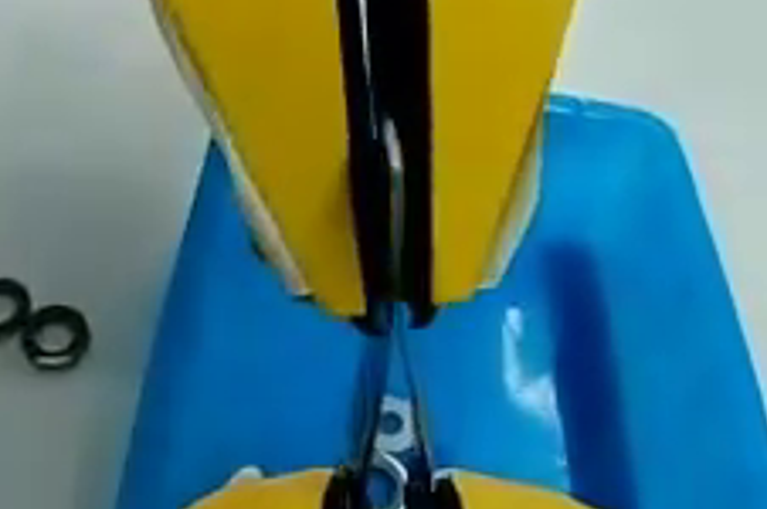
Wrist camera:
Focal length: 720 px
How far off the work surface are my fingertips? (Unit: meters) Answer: 0.04
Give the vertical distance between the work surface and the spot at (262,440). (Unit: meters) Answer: 0.00
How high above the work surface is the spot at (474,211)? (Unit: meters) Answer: 0.12
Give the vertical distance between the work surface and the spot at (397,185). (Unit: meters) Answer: 0.12
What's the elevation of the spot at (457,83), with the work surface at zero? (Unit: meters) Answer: 0.12
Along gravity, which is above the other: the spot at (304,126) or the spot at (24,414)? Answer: spot at (304,126)
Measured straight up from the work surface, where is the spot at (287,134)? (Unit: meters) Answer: 0.12
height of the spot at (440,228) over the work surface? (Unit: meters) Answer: 0.11
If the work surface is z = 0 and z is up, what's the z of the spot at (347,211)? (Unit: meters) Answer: 0.12
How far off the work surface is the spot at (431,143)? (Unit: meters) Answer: 0.12
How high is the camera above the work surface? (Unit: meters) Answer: 0.16
